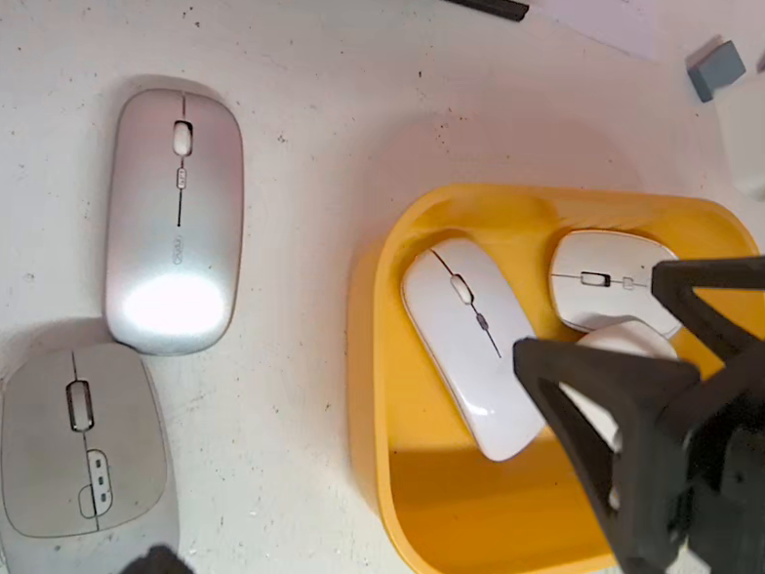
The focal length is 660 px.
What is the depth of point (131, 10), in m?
0.306
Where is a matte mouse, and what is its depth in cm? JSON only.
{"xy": [176, 193], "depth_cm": 28.3}
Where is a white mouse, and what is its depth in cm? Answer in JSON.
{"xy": [456, 291], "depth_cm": 32.9}
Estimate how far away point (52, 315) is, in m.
0.278
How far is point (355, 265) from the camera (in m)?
0.338
